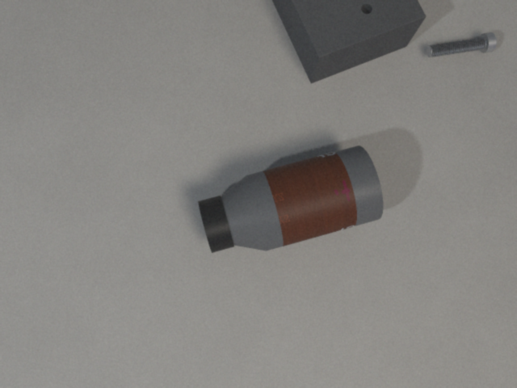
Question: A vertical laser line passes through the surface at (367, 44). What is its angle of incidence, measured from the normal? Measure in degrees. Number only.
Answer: 90

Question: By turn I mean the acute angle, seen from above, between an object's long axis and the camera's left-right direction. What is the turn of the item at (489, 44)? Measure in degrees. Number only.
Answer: 10

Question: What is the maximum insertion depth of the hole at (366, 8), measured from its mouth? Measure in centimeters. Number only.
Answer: 0.7

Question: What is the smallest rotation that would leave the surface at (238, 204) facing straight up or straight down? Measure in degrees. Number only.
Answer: 29

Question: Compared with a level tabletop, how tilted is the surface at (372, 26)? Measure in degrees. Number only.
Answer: 0

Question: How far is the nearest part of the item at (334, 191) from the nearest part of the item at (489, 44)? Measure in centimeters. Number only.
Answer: 8.6

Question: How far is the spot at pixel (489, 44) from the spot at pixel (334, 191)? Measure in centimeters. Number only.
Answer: 15.3

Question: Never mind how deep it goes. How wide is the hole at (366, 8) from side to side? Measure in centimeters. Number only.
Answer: 0.7

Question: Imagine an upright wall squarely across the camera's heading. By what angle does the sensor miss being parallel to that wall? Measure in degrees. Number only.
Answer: 79

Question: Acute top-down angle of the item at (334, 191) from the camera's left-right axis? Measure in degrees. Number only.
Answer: 16

